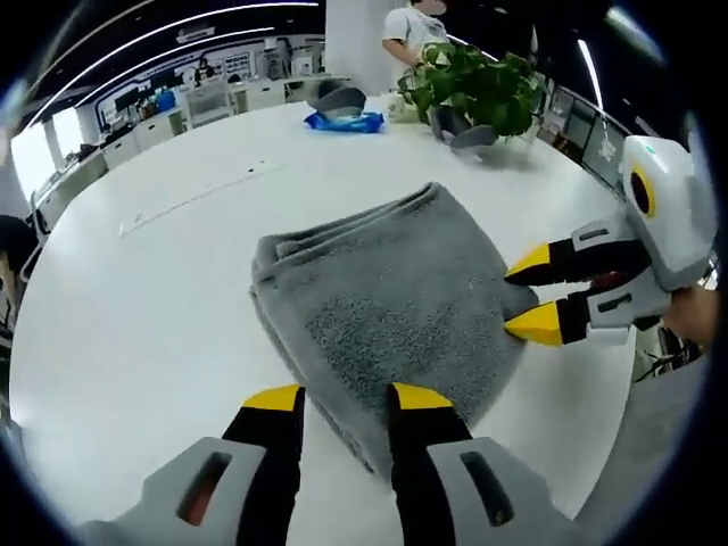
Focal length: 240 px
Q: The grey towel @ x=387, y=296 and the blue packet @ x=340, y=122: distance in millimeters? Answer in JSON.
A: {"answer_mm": 464}
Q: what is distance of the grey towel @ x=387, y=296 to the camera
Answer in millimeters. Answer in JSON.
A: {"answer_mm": 147}
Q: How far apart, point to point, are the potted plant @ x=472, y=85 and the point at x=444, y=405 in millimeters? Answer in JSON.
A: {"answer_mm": 595}
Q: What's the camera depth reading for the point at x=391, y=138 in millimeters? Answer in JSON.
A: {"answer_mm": 454}
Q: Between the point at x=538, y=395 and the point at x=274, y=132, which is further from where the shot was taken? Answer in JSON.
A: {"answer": "point at x=274, y=132"}
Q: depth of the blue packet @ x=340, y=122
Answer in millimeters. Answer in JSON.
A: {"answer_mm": 449}
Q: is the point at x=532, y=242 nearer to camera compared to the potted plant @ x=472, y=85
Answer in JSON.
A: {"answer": true}
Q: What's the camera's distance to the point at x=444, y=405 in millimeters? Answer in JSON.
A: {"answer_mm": 81}
